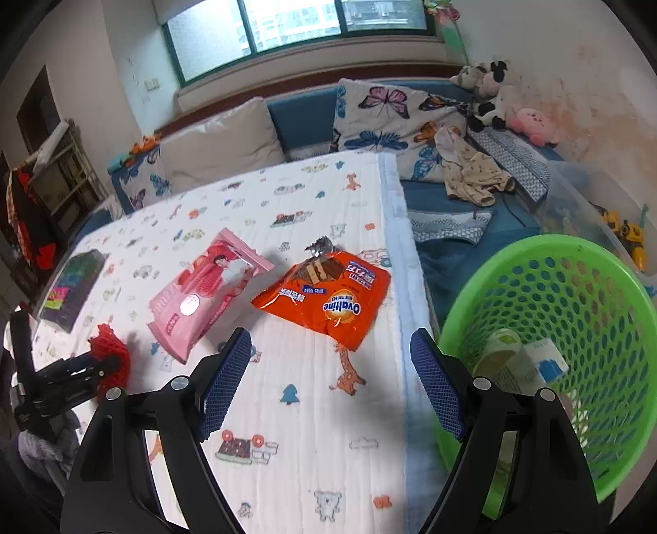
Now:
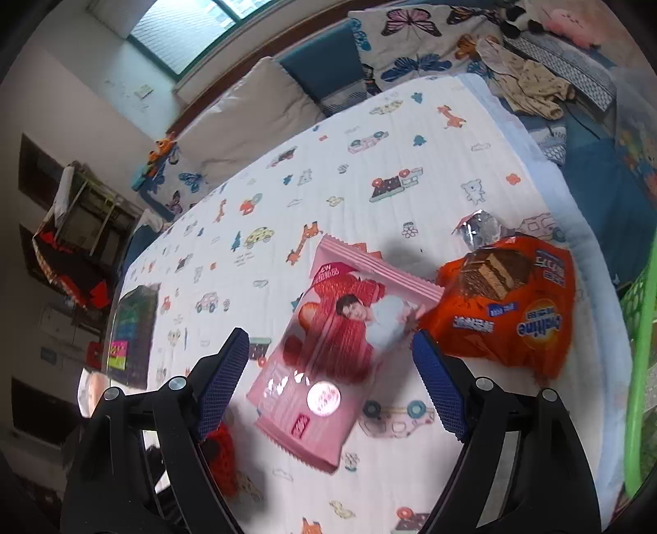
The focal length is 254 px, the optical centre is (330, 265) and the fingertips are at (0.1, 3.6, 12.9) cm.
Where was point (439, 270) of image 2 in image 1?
[291, 271]
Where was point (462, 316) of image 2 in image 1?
[285, 288]
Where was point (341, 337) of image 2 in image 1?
[210, 273]
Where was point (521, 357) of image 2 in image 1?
[322, 326]
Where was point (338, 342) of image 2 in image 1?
[207, 275]
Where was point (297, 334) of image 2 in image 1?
[189, 269]
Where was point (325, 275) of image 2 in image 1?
[215, 244]
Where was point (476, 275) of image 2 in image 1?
[303, 269]
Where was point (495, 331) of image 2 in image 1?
[305, 302]
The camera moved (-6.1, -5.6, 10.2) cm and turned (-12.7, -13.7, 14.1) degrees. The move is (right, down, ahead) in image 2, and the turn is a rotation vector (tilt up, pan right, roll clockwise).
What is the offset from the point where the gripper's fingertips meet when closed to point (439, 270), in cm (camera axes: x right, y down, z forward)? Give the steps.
In image 1: (291, 271)
Lens distortion: too large to triangulate
Depth ~ 17.5 cm
Right of the camera ~ 8.0 cm
Down from the camera ~ 0.4 cm
Offset = (right, down, depth) - fingertips = (8.0, 0.4, 17.5) - (0.1, 3.6, 12.9) = (7.9, -3.2, 4.6) cm
Would the fingertips close on that exact spot? no
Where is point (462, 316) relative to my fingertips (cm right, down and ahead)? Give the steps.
In image 1: (285, 288)
Lens distortion: too large to triangulate
Depth ~ 13.0 cm
Right of the camera ~ 7.6 cm
Down from the camera ~ 3.0 cm
Offset = (right, down, depth) - fingertips = (7.6, 3.0, 13.0) - (0.1, 3.6, 12.9) = (7.5, -0.6, 0.1) cm
Would the fingertips close on that exact spot? no
